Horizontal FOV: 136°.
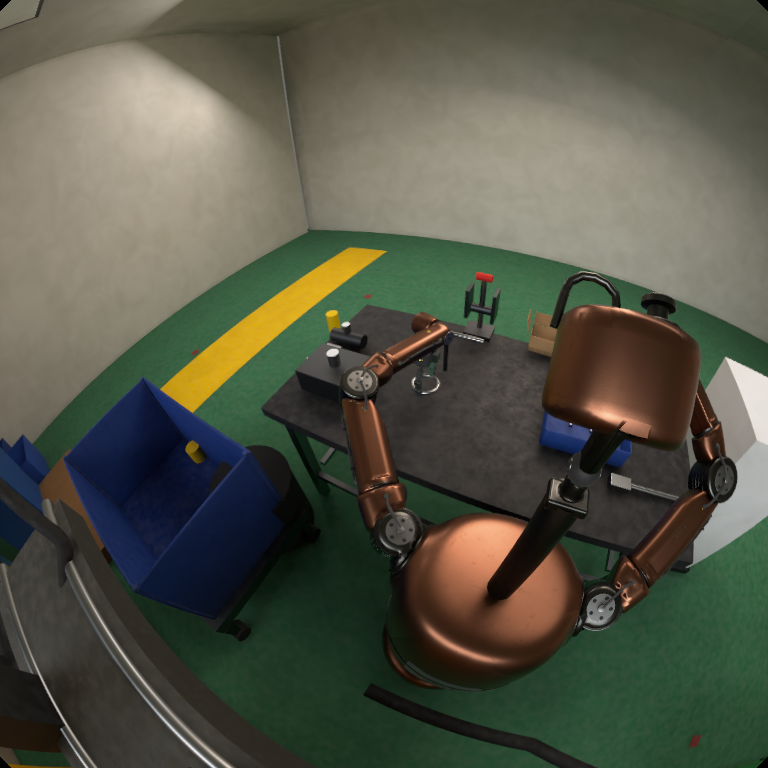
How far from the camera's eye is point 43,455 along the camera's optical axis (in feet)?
6.983

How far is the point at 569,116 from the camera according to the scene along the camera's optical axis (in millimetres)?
2666

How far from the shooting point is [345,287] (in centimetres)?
382.6

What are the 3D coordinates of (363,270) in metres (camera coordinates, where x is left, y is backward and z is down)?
(0.276, -4.164, -1.531)

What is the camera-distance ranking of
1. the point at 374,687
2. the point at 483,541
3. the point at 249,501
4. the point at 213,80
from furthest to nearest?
1. the point at 213,80
2. the point at 249,501
3. the point at 374,687
4. the point at 483,541

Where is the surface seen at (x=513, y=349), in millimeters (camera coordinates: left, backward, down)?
(-622, -1459, -166)

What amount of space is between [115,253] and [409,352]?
4.265m

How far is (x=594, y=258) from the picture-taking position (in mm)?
3815

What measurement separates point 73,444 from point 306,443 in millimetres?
3021

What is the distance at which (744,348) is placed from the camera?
2.469 meters

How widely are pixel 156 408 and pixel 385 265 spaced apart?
345.9 cm

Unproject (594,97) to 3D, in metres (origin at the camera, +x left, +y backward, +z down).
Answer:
(-2.677, -2.290, -3.643)

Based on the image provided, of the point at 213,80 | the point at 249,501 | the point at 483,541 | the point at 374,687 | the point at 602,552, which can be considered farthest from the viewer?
the point at 213,80

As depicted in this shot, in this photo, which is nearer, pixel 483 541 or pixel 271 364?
pixel 483 541

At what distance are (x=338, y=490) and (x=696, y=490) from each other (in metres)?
1.786

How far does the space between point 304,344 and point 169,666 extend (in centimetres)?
281.0

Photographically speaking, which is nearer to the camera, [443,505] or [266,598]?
[266,598]

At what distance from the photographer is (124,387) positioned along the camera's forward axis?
2.830 meters

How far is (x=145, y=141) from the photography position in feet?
8.176

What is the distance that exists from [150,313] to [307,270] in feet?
7.800

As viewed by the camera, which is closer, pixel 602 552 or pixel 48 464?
pixel 602 552

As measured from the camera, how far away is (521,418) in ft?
3.800

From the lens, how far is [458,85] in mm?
3039
